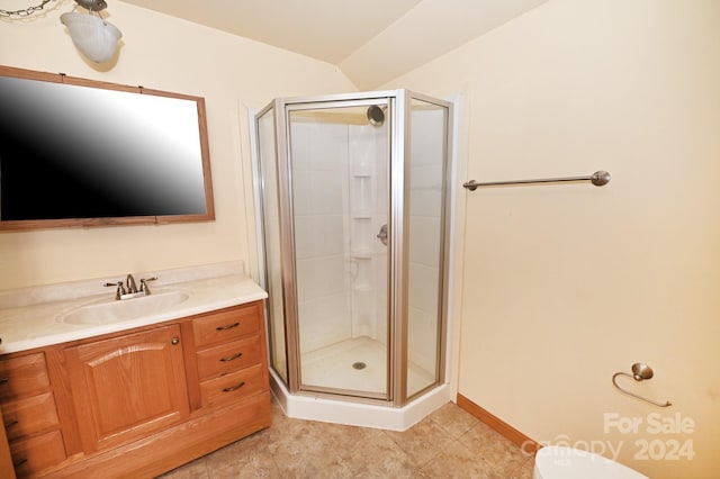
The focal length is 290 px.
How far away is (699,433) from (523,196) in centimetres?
104

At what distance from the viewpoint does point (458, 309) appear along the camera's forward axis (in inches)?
69.6

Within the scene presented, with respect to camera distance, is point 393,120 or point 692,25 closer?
point 692,25

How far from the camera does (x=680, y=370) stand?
1.03 m

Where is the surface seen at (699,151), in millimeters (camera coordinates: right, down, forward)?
(1086, -283, 938)

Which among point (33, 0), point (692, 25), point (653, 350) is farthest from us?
point (33, 0)

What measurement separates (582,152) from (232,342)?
1.80 meters

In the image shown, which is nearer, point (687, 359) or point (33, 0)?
point (687, 359)

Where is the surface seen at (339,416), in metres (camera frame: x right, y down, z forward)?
(-0.12, 1.03, 1.71)

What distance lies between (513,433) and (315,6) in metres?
2.47

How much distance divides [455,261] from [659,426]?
40.5 inches

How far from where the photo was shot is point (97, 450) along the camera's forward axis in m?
1.21

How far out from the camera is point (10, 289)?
4.45ft

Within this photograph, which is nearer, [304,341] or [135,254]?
[135,254]

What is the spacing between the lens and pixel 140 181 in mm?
1562

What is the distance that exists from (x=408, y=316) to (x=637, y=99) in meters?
1.34

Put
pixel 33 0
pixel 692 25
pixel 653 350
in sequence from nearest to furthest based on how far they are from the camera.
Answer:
pixel 692 25, pixel 653 350, pixel 33 0

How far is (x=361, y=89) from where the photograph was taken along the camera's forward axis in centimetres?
226

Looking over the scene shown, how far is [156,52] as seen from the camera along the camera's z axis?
1.56 m

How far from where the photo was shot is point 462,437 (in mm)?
1599

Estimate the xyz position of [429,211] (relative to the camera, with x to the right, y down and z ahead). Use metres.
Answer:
(0.41, -0.17, 1.75)

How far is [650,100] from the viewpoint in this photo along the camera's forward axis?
1.02 m

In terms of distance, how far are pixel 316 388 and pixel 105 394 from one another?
1017 mm
